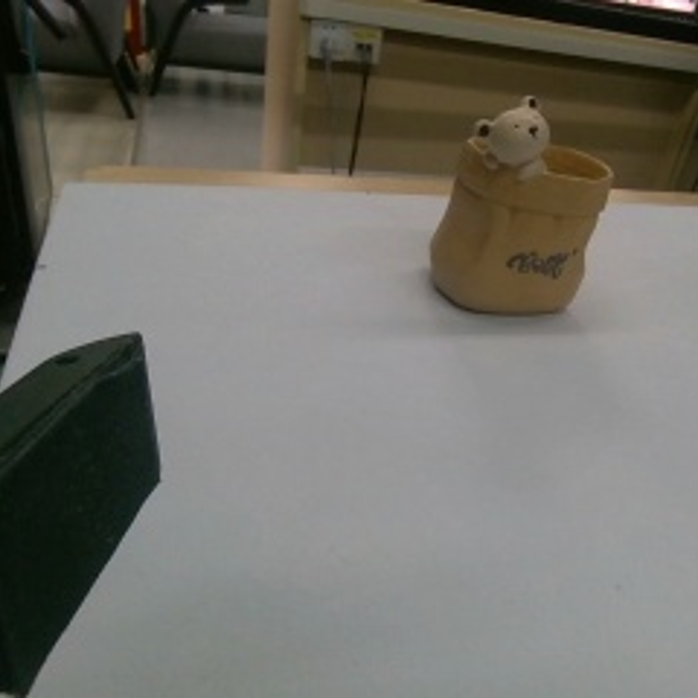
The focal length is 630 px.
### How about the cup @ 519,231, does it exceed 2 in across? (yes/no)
Yes

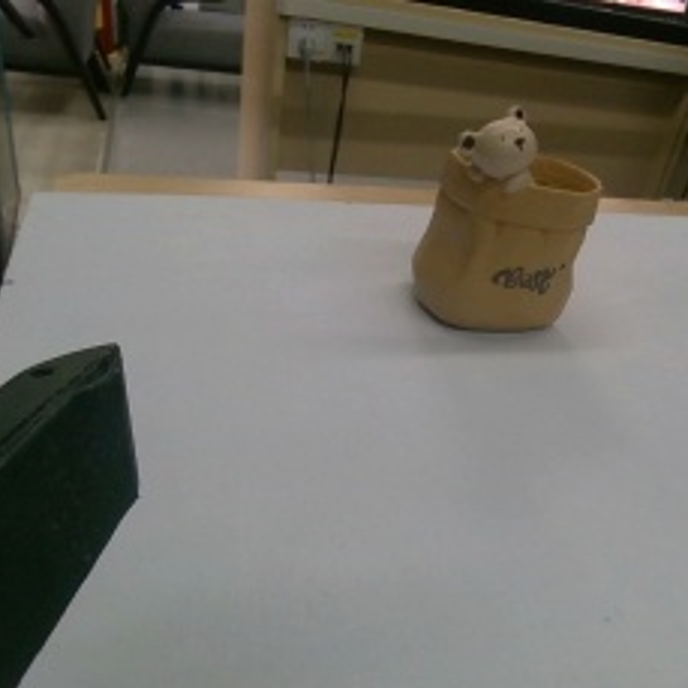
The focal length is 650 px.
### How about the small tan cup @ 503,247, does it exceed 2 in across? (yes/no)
Yes

